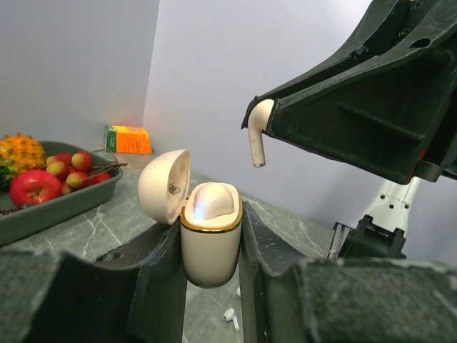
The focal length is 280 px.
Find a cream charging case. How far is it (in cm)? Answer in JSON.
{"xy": [210, 212], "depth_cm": 9.8}
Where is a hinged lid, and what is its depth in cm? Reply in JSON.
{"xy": [164, 182], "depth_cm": 9.5}
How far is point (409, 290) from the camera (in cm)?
3.2
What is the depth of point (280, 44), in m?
0.720
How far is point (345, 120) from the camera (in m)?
0.130
